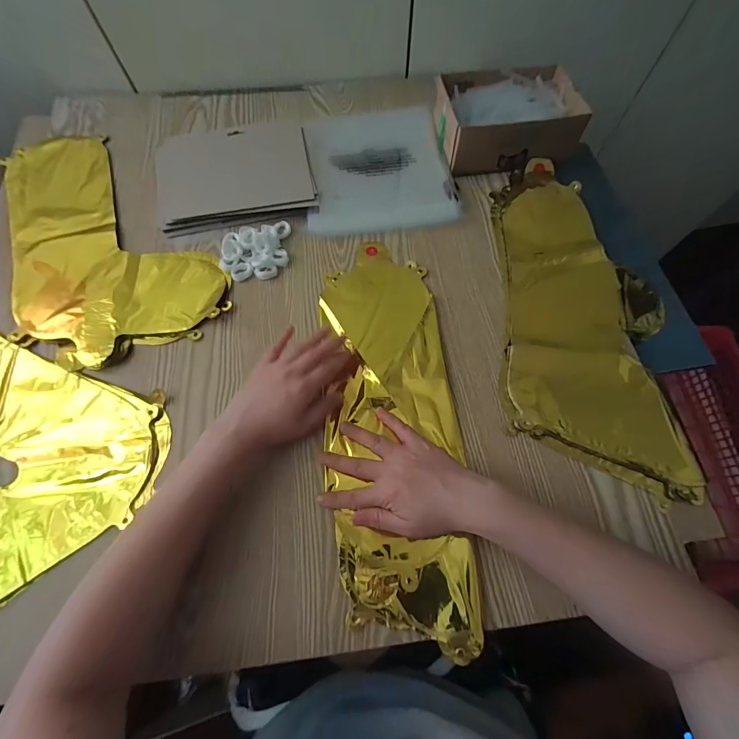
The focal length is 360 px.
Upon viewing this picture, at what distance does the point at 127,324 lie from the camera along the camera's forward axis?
0.426 metres

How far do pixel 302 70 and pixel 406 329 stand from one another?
22.13 inches

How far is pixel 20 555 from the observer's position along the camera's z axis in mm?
331

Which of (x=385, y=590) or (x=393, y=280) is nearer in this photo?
(x=385, y=590)

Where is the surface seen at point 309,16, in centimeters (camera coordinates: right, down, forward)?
(-9.9, -58.7, 59.4)

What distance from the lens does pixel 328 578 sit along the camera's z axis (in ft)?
1.064

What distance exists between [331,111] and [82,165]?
1.292 feet

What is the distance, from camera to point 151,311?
0.433 metres

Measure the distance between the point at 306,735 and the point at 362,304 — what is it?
0.467m

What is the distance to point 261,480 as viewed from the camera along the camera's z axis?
36.2 centimetres

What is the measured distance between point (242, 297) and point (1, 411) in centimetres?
28.3

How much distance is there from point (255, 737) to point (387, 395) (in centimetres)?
40.8

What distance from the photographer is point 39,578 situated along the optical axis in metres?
0.327

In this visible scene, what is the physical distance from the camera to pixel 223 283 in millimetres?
449

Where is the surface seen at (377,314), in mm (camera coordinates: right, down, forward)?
(10, -67, 433)

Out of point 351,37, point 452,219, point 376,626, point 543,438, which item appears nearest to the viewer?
point 376,626

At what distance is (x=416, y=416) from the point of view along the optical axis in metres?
0.381

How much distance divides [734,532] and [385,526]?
86.0 centimetres

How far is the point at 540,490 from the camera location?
35.5cm

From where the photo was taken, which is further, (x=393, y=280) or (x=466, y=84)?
(x=466, y=84)

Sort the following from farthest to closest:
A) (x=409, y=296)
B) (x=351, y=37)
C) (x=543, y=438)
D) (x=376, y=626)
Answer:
(x=351, y=37) > (x=409, y=296) > (x=543, y=438) > (x=376, y=626)

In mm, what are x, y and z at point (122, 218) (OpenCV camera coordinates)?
(-346, -212, 499)

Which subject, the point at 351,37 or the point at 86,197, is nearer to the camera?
the point at 86,197
